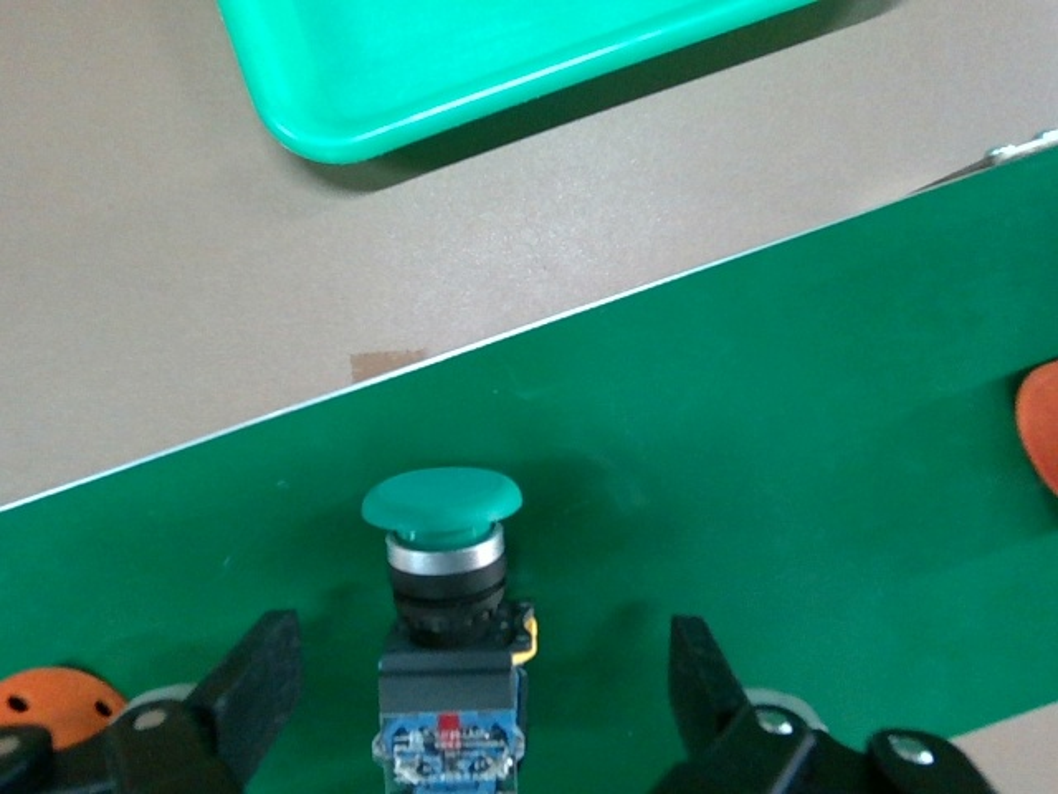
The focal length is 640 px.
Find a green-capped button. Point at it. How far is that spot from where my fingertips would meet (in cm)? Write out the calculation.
Where the fingertips would meet: at (491, 632), depth ≈ 16.4 cm
Green-capped button: at (438, 508), depth ≈ 15.5 cm
Forward = object depth − fingertip depth = 15.5 − 16.4 = -0.9 cm
Right of the fingertips ≈ -1.2 cm
Down from the fingertips ≈ -3.3 cm
Total distance = √(forward² + right² + down²) = √((-0.9)² + (-1.2)² + (-3.3)²) = 3.6 cm
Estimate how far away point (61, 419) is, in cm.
24.2
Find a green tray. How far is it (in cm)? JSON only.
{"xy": [351, 78], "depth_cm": 23.5}
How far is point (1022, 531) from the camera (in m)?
0.177
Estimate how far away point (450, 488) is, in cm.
16.4
